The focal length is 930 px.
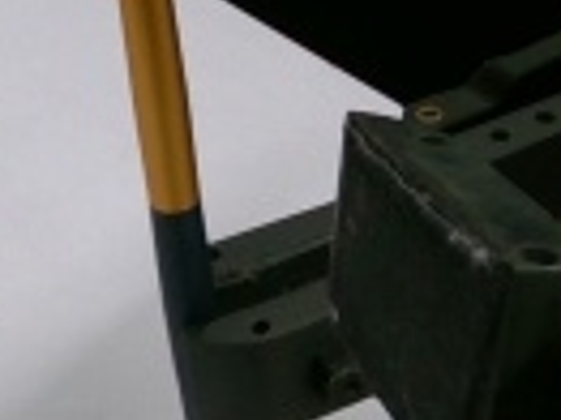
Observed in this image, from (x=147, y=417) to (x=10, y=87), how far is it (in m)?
0.184

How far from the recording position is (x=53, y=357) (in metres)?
0.308

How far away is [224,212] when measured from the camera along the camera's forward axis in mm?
408

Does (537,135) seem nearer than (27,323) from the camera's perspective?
Yes

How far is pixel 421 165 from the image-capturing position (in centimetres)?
9.9

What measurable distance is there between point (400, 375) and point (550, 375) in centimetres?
1.8

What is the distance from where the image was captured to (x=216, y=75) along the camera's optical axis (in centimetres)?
49.6

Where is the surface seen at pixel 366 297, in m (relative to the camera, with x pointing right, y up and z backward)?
(0.009, -0.010, -0.107)

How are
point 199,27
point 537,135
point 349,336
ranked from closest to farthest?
point 349,336 → point 537,135 → point 199,27

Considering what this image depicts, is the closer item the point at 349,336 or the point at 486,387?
the point at 486,387

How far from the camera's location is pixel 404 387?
9.9 centimetres

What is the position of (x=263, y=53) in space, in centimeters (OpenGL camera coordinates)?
(-1.2, 8.9, -53.8)

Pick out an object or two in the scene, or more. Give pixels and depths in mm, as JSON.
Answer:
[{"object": "brush", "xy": [160, 79], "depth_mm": 119}]

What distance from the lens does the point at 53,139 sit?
399 mm

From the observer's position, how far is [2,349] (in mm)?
301

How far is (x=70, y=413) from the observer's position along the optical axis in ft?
0.965

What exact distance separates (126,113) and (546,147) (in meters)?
0.282
